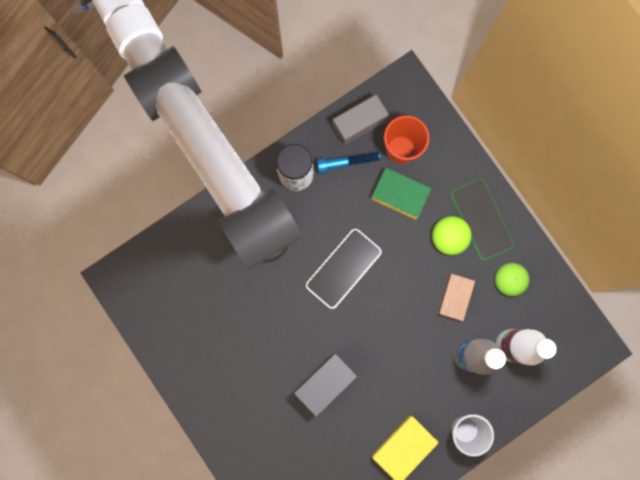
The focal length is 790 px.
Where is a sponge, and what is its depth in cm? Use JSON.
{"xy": [401, 193], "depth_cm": 149.7}
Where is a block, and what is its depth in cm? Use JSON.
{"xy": [456, 297], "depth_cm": 148.0}
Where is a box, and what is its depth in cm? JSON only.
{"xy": [325, 384], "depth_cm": 143.5}
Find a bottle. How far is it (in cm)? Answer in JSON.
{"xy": [478, 355], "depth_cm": 132.3}
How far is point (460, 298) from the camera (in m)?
1.48
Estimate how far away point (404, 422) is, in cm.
146.7
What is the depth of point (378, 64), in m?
2.50
